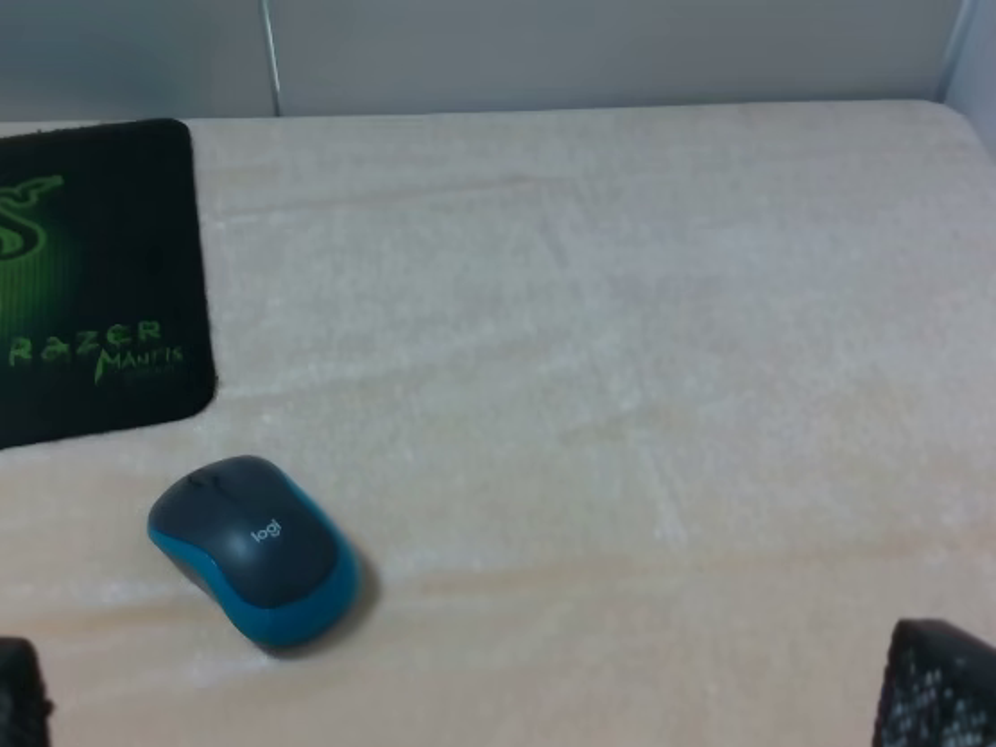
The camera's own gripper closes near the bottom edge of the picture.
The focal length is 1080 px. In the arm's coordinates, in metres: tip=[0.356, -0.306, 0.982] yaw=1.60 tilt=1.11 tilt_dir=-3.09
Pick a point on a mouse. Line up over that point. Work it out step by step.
Mouse: at (237, 523)
Going straight down, the gripper lands: below the picture
Error right in the picture ≈ -0.081 m
Error up in the picture ≈ 0.185 m
Picture right, in the arm's axes = (cos(yaw), sin(yaw)) = (cos(1.60), sin(1.60)) = (-0.029, 1.000)
Picture up, in the arm's axes = (-sin(yaw), cos(yaw)) = (-1.000, -0.029)
Move = error right × picture right + error up × picture up = -0.081 × (-0.029, 1.000) + 0.185 × (-1.000, -0.029) = (-0.183, -0.086) m
Target = tip + move = (0.356, -0.306) + (-0.183, -0.086) = (0.173, -0.392) m
Distance to move = √((-0.183)² + (-0.086)²) = 0.202 m
Already lined up (within 0.02 m)? 0.202 ≥ 0.02, so no
